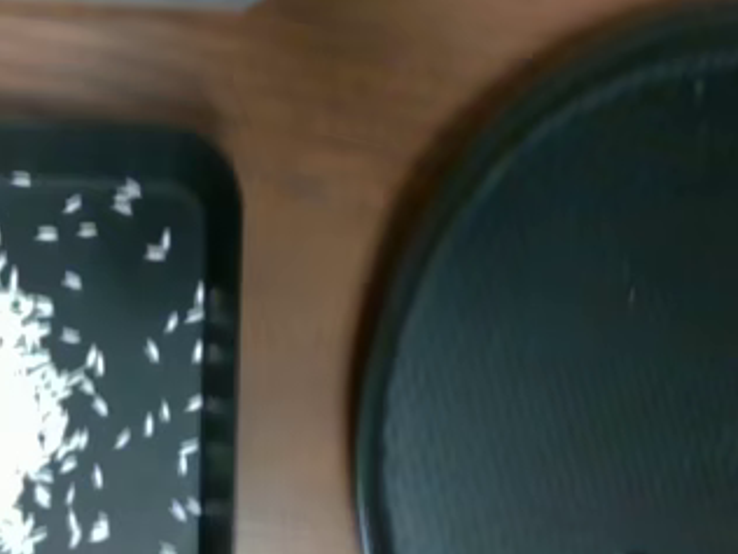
Operator: So how far is the surface at (613,284) from the surface at (482,157)?
Robot: Looks like 75 mm.
Operator: Based on this photo, what's the distance between the surface at (554,552) and the surface at (631,335)?
Robot: Approximately 91 mm.
Operator: What's the distance to the surface at (655,237) from the camera position?
Robot: Around 330 mm.
Operator: Can you estimate how far the surface at (585,185) is from the surface at (260,258)?
Robot: roughly 134 mm
